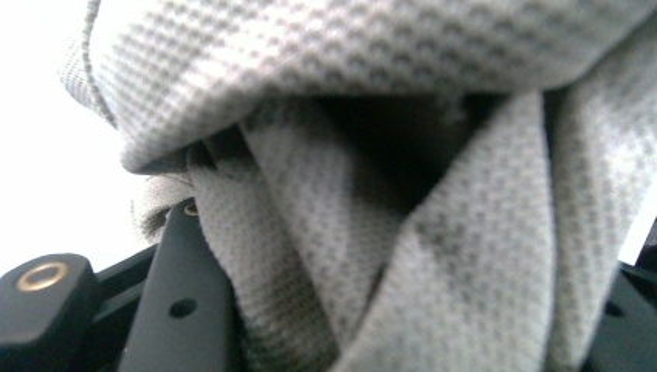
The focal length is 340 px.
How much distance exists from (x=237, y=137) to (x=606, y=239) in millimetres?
62

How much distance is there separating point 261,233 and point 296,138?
20 millimetres

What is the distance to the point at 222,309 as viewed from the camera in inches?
2.38

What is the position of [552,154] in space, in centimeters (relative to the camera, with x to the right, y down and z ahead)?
(3.4, -0.5, 5.0)

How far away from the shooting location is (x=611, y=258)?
5.1cm

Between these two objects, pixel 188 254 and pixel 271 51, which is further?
pixel 188 254

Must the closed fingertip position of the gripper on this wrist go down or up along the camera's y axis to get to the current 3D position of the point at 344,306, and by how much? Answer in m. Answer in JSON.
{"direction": "down", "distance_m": 0.025}

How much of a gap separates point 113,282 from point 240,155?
0.048m

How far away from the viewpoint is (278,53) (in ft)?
0.156

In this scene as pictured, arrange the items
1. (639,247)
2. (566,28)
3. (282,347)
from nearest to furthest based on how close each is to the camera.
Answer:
(566,28), (282,347), (639,247)

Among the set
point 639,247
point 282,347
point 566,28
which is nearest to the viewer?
point 566,28

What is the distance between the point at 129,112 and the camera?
2.51 inches

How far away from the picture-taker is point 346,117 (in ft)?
0.196

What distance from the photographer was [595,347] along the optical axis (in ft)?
0.174

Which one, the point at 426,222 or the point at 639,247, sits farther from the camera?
the point at 639,247

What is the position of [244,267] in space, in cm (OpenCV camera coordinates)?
(-1.6, 1.6, 6.5)

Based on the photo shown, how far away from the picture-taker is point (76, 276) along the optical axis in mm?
69

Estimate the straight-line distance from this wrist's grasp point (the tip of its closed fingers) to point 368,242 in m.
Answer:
0.053

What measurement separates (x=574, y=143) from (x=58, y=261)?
100 mm

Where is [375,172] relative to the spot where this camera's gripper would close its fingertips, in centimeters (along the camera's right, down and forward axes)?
(0.4, 0.2, -4.8)

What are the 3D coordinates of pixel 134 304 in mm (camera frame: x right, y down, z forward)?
(-43, 26, 74)

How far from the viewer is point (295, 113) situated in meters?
0.055

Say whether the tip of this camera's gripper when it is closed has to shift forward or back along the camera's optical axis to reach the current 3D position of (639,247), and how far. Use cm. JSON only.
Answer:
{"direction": "forward", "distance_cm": 20.1}

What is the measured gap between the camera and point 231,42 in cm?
5.0
